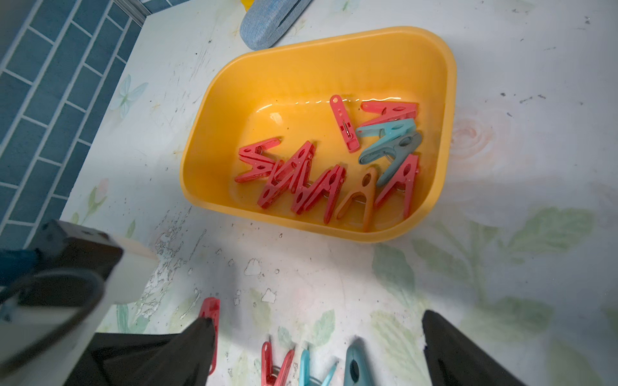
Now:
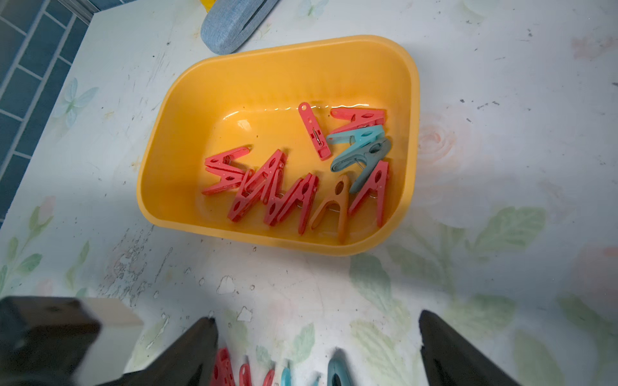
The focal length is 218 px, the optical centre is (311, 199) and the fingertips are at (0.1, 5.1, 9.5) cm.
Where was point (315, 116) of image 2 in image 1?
[346, 109]
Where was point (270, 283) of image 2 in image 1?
[294, 268]
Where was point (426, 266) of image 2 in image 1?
[453, 263]
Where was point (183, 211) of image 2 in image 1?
[217, 194]
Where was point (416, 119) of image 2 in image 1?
[450, 113]
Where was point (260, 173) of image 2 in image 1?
[290, 163]
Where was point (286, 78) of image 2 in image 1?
[319, 71]
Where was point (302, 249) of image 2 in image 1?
[325, 234]
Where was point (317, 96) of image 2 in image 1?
[348, 89]
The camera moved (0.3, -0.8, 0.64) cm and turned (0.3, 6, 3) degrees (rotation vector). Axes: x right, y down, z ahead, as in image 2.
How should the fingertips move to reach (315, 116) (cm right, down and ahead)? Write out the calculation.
Same point in image 1: (346, 109)
Lens distortion: small
Without the rotation = (346, 109) rotated by (-0.3, -6, -3) degrees = (318, 110)
Parallax in y = 110 − 116 = -6 px, too small to triangulate
Estimated depth ≈ 24.8 cm
Right of the camera ≈ 0.5 cm
Down from the camera ≈ -8.8 cm
Offset = (right, down, depth) − fingertips = (0.5, -8.8, 24.8) − (0.1, 5.1, 9.5) = (0.4, -13.9, 15.3) cm
Between the fingers? no
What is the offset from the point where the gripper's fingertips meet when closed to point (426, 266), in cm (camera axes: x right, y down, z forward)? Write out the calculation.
Same point in image 1: (453, 263)
Lens distortion: small
Without the rotation = (453, 263) rotated by (-0.3, -6, -3) degrees = (426, 254)
Parallax in y = 254 − 266 = -12 px
Pixels from centre = 254 − 199 = 55 px
Depth = (focal length × move down − pixels from centre × move ahead) / parallax = (218 × (-0.8) − 55 × 0.64) / (-12) = (-174.4 − 35.2) / (-12) = -209.6 / (-12) = 17.5 cm
Right of the camera ≈ 9.3 cm
Down from the camera ≈ 5.0 cm
Offset = (right, down, depth) − fingertips = (9.3, 5.0, 17.5) − (0.1, 5.1, 9.5) = (9.2, -0.1, 8.0) cm
Between the fingers? no
